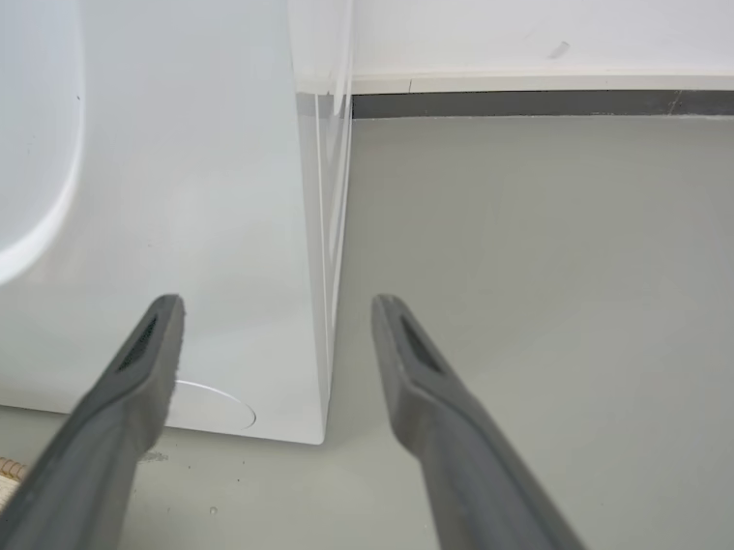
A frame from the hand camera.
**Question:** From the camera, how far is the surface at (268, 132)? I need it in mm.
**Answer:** 184 mm

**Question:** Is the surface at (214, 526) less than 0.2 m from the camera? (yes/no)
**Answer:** no

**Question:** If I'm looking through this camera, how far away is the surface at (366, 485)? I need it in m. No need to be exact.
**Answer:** 0.45 m

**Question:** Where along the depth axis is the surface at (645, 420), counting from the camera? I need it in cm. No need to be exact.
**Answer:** 50 cm

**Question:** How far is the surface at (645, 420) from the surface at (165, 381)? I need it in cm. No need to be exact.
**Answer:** 52 cm

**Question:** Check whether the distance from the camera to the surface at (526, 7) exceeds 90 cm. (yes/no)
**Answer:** no

